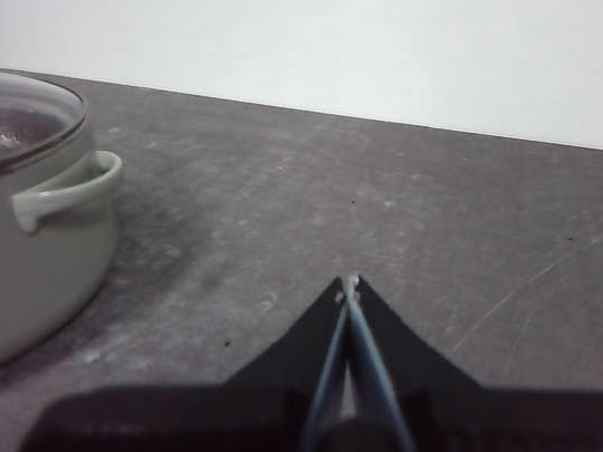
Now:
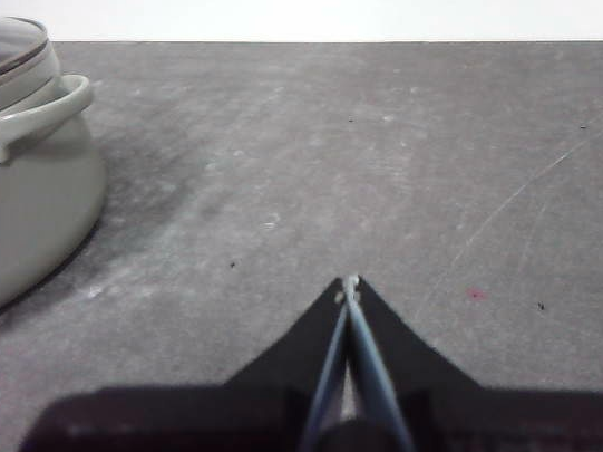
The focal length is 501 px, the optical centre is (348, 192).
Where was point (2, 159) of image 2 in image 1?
[31, 228]
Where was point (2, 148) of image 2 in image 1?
[34, 220]
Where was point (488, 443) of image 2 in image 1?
on the gripper
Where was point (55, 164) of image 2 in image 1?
[76, 232]
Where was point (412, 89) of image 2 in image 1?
[414, 176]
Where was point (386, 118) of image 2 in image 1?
[387, 204]
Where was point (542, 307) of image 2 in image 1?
hidden
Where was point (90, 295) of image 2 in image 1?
[88, 359]
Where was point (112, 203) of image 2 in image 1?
[117, 262]
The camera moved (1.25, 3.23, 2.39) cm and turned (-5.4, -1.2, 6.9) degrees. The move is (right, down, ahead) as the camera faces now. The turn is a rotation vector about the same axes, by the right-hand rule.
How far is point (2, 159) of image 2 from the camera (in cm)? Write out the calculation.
Match in image 1: (31, 228)
Lens distortion: small
Without the rotation = (31, 228) rotated by (5.4, 1.2, -6.9) degrees = (51, 217)
Parallax in y = 217 - 159 = 58 px
Pixels from centre = 217 - 192 = 25 px
Depth = (focal length * move down - pixels from centre * move ahead) / parallax = (501 * 3.23 - 25 * 2.39) / 58 = (1618.23 - 59.75) / 58 = 1558.48 / 58 = 26.9 cm
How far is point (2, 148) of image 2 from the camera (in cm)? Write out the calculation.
Match in image 1: (34, 220)
Lens distortion: small
Without the rotation = (34, 220) rotated by (5.4, 1.2, -6.9) degrees = (52, 209)
Parallax in y = 209 - 148 = 61 px
Pixels from centre = 209 - 192 = 17 px
Depth = (focal length * move down - pixels from centre * move ahead) / parallax = (501 * 3.23 - 17 * 2.39) / 61 = (1618.23 - 40.63) / 61 = 1577.6 / 61 = 25.9 cm
